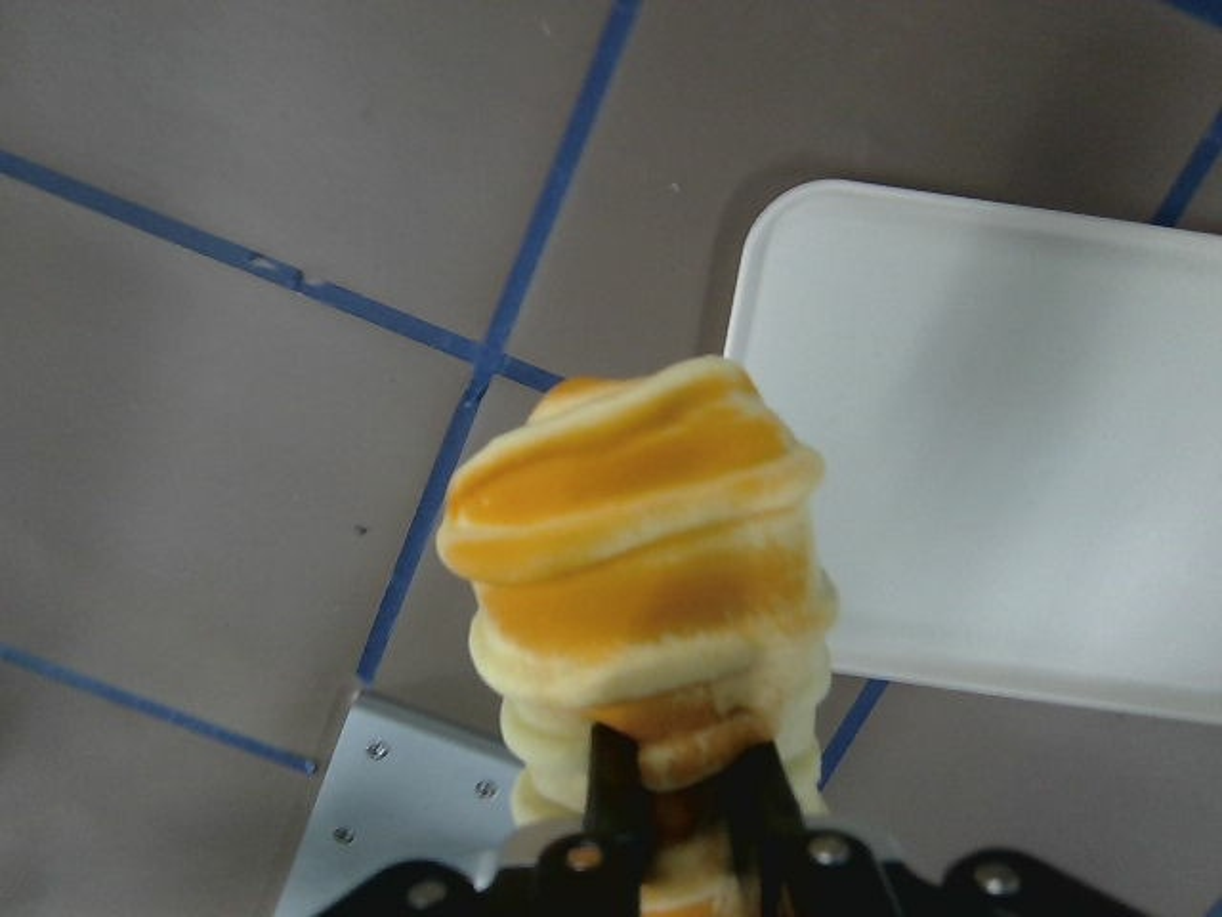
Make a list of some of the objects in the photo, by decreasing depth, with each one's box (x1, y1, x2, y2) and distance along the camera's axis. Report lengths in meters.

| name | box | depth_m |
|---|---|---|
| silver metal plate | [275, 695, 519, 917] | 0.461 |
| white plastic tray | [727, 181, 1222, 722] | 0.388 |

